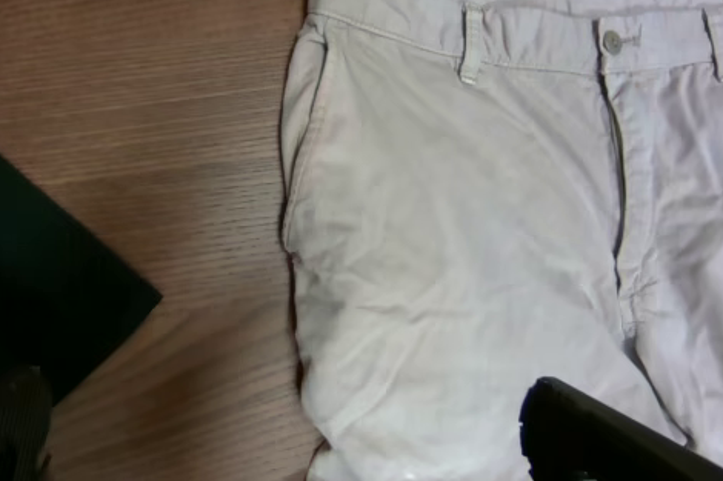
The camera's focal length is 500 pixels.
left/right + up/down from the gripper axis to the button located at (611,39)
23.4 centimetres to the right, 3.1 centimetres up
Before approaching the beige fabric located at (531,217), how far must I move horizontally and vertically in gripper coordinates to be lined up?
16.9 centimetres to the right, 8.1 centimetres down
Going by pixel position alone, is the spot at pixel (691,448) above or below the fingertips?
Below
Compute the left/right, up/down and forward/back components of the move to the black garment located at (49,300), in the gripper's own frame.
14.5 centimetres to the left, 10.5 centimetres down, 17.8 centimetres forward
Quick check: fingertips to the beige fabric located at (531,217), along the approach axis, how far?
24.3 centimetres
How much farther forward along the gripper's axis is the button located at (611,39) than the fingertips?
31.2 centimetres
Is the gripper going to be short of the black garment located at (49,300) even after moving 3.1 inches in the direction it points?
Yes
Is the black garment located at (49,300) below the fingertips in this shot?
No
